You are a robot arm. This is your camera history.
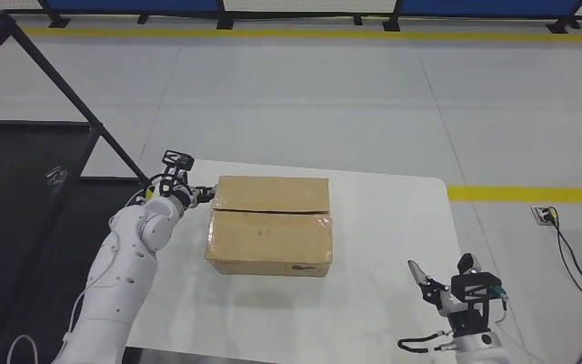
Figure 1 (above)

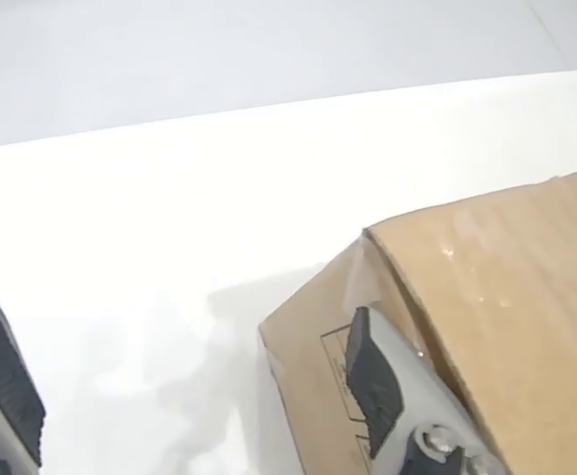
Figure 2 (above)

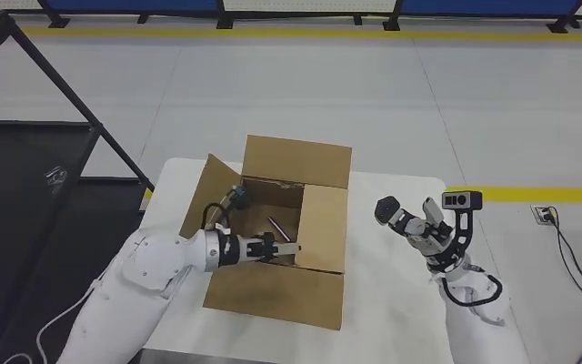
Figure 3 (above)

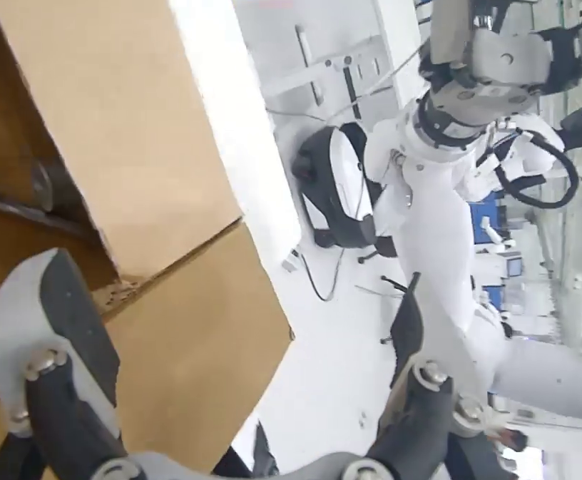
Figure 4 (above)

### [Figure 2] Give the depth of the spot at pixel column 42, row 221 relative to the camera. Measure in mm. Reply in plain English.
251mm.

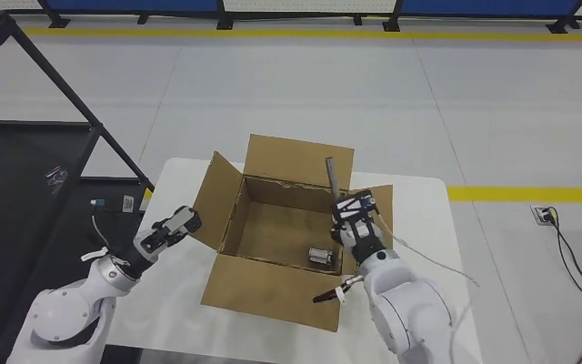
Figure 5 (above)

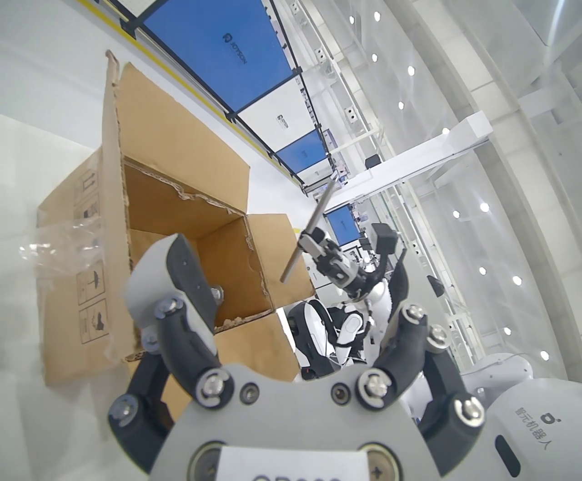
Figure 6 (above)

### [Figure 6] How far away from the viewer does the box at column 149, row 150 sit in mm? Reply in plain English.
Roughly 286mm from the viewpoint.

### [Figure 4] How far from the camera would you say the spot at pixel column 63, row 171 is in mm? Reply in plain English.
Roughly 255mm.

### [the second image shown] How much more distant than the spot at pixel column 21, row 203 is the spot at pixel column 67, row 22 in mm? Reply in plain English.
Roughly 785mm farther from the camera.

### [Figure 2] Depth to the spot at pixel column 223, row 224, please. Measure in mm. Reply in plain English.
Depth: 283mm.

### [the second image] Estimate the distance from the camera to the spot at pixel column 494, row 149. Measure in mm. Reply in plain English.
351mm.

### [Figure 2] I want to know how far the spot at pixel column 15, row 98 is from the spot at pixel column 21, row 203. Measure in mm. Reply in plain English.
approx 886mm

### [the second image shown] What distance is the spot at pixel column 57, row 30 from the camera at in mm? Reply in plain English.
Estimated at 1019mm.

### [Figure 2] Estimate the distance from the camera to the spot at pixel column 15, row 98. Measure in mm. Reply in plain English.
922mm or so.

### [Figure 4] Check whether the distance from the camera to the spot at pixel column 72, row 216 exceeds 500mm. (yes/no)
no

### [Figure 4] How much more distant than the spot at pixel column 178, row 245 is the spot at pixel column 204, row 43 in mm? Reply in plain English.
Depth difference is 270mm.

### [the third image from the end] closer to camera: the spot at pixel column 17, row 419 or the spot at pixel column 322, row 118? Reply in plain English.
The spot at pixel column 17, row 419, I think.

